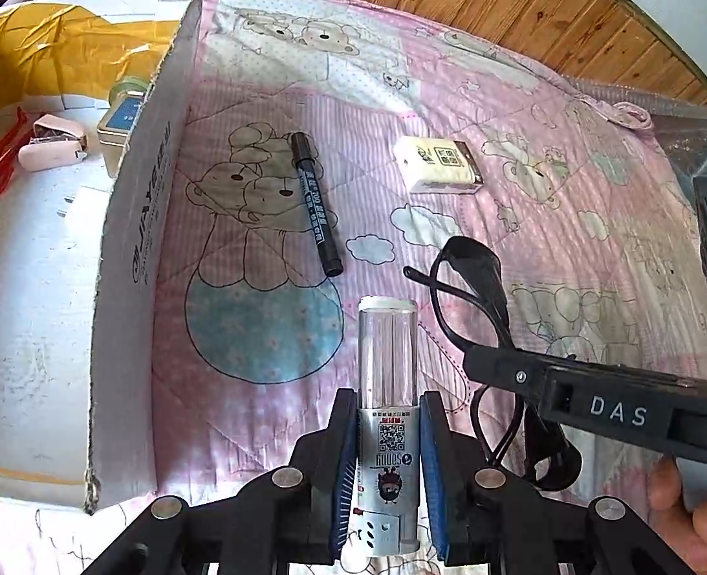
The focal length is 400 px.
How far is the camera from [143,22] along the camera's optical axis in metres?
0.222

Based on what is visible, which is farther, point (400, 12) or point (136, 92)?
point (400, 12)

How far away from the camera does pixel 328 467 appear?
0.085m

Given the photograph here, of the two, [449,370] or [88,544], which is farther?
[449,370]

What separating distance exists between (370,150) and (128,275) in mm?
259

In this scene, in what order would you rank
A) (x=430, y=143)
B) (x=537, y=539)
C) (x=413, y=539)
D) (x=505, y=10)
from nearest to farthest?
1. (x=537, y=539)
2. (x=413, y=539)
3. (x=430, y=143)
4. (x=505, y=10)

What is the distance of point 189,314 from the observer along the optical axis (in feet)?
0.798

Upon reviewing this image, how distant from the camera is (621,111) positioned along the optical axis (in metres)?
0.611

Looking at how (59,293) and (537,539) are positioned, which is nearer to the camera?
(537,539)

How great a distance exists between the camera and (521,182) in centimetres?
41.0

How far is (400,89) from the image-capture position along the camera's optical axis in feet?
1.347

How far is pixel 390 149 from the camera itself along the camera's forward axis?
366 millimetres

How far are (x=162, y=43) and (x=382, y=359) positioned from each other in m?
0.298

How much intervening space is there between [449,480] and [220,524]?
0.167 ft

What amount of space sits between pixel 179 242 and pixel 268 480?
222 millimetres

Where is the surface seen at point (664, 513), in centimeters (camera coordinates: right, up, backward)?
(12.9, -9.6, -10.9)

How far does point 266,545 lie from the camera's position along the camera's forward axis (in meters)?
0.060

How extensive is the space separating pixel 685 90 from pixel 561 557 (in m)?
0.988

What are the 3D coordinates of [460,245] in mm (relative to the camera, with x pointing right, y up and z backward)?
(60, 24, -218)

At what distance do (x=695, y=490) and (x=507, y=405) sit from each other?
7.25 inches

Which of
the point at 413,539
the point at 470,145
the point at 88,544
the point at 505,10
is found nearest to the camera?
the point at 413,539

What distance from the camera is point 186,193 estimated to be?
279mm

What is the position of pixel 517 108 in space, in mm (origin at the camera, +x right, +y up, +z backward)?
(231, 260, -496)
